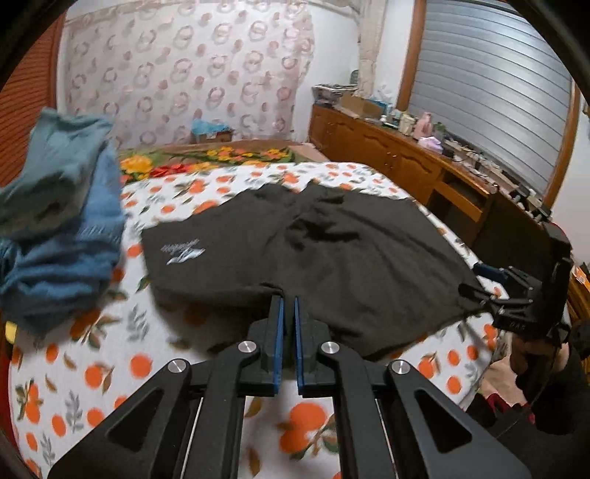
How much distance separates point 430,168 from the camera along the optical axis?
108.8 centimetres

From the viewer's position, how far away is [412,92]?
1.349 meters

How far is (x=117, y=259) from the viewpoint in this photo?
17.2 cm

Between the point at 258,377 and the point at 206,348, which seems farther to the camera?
the point at 206,348

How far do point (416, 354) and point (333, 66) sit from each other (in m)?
2.424

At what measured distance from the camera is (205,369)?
7.0 centimetres

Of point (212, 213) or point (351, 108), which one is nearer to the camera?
point (212, 213)

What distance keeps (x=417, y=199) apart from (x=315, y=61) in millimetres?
1592

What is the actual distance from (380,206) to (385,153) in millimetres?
1274

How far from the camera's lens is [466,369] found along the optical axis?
0.157 metres

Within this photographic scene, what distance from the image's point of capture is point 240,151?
122.4 centimetres

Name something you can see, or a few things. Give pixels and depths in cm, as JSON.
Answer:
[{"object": "wooden sideboard", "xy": [406, 162], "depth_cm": 123.6}]

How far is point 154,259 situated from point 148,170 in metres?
1.021

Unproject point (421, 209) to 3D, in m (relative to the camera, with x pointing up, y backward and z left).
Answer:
(0.076, -0.385, -0.258)

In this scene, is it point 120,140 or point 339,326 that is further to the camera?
point 120,140

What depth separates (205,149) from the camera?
3.904ft

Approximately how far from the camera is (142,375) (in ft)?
0.418

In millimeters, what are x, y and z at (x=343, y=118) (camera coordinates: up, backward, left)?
(1072, -1621, -456)
